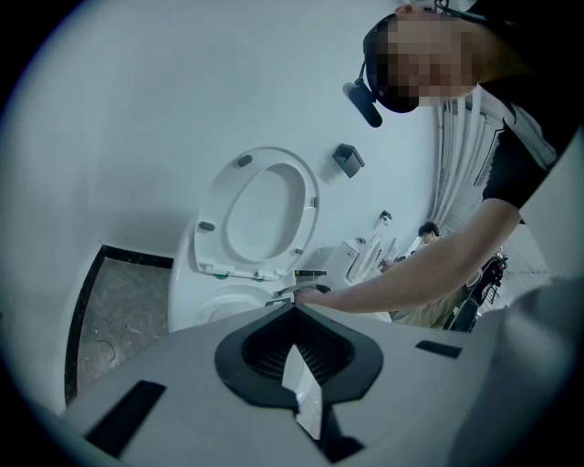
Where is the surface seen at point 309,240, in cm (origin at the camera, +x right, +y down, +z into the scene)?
(6.8, 2.2, 51.2)

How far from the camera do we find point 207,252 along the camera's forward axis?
0.336 metres

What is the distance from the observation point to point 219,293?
38.9 centimetres

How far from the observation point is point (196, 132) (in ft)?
1.312

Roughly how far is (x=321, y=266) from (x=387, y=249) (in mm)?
1532

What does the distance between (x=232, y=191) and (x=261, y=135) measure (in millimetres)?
389

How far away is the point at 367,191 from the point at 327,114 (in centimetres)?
74.9

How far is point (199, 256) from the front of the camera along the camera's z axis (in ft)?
1.070

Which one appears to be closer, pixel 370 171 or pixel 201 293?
pixel 201 293

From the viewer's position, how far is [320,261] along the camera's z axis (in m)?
1.403

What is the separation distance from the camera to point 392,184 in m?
1.232

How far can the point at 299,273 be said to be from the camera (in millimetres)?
1307

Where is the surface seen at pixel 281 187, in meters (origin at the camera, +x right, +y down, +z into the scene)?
(-0.031, -0.144, 0.407)

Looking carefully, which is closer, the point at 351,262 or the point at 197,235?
the point at 197,235

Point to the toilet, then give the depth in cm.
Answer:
(220, 306), 39.0 cm

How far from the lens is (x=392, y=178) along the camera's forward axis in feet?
3.824

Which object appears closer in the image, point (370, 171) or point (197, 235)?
point (197, 235)

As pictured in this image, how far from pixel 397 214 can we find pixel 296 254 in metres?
2.029
